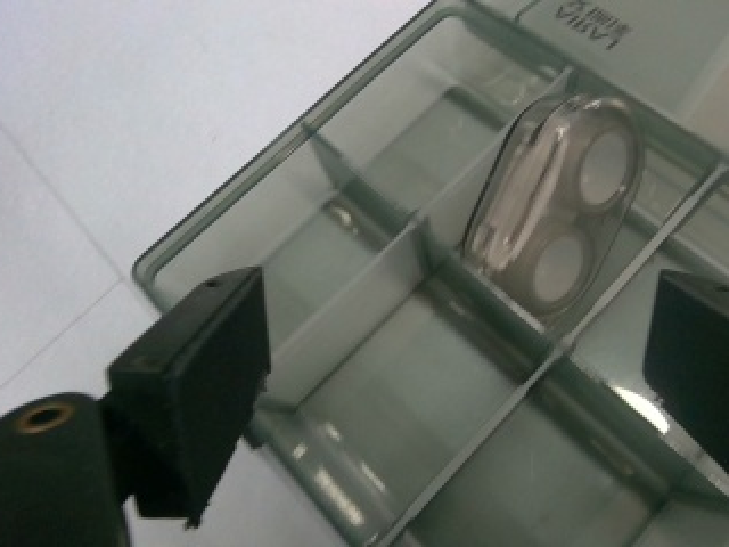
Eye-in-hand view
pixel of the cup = Cup not found
range to the box at 386,377 = 15.8 cm
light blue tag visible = N
